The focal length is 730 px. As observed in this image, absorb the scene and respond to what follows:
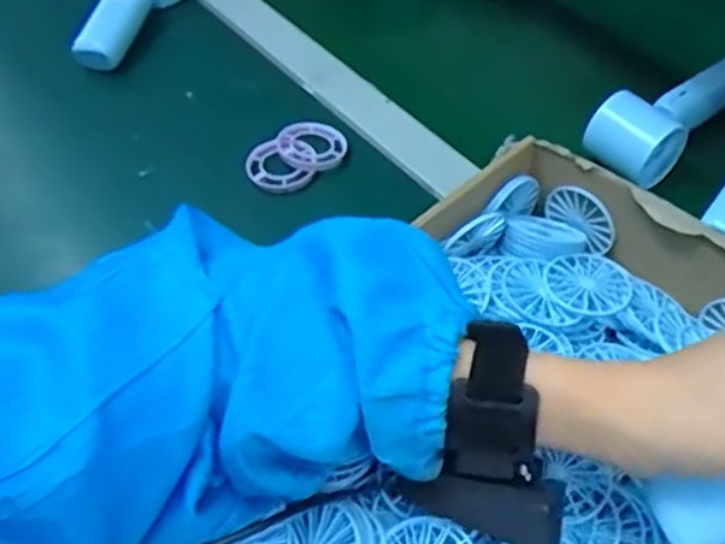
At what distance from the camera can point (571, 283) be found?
419mm

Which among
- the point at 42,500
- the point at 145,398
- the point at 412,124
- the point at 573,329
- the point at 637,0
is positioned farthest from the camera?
the point at 637,0

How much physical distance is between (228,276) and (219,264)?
12 millimetres

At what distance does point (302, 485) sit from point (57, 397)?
10.7 centimetres

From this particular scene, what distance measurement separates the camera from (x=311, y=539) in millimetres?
331

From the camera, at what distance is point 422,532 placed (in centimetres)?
33.4

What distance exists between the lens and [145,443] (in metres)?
0.275

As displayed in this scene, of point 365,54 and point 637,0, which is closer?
point 365,54

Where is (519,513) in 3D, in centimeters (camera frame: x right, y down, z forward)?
(6.6, 10.1, 30.2)

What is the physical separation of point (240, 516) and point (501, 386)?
12.5cm

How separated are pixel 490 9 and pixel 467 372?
66.7 centimetres

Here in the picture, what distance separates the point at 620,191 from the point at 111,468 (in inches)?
12.16

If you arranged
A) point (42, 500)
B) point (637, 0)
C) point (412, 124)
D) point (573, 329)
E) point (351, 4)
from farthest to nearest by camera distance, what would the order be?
point (637, 0) > point (351, 4) > point (412, 124) > point (573, 329) > point (42, 500)

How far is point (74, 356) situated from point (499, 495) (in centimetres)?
17.6

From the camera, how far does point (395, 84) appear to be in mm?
847

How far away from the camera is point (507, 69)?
0.931 m

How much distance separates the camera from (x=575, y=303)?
0.408m

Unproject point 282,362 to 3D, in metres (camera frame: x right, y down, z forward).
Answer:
(-0.031, 0.035, 0.289)

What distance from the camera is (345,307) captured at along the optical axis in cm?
27.6

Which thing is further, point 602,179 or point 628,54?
point 628,54

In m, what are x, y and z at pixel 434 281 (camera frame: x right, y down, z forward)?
(0.030, 0.004, 0.304)

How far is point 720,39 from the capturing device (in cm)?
103.9

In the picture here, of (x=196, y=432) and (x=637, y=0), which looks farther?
(x=637, y=0)
